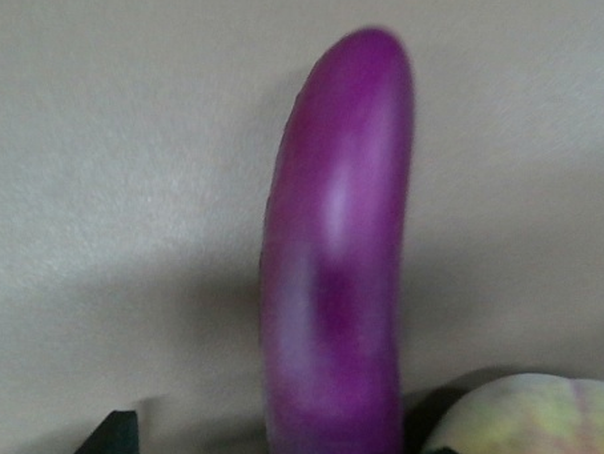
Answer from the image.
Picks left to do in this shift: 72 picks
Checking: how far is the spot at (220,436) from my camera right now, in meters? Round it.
about 0.16 meters
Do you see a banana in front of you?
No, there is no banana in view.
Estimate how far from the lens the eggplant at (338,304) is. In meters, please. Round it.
about 0.13 meters
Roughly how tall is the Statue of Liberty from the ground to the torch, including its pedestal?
About 93 metres
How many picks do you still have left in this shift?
I have 72 picks left in this shift.
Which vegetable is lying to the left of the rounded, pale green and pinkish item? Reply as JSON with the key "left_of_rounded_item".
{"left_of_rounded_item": "eggplant"}
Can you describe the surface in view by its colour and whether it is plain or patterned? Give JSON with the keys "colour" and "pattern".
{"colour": "greyish beige", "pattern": "plain"}
